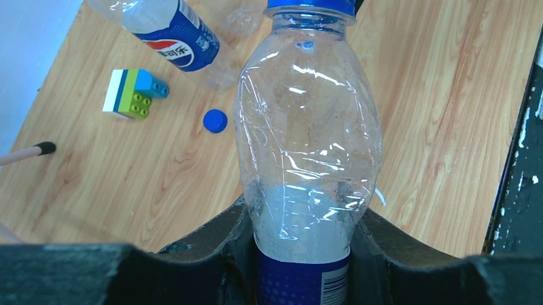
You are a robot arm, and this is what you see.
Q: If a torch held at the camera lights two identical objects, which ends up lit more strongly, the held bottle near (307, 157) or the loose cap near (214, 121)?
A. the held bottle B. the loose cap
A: A
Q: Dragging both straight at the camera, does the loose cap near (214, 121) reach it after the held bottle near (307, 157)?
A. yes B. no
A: A
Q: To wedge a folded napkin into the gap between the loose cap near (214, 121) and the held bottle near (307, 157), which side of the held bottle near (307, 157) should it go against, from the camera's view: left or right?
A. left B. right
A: A
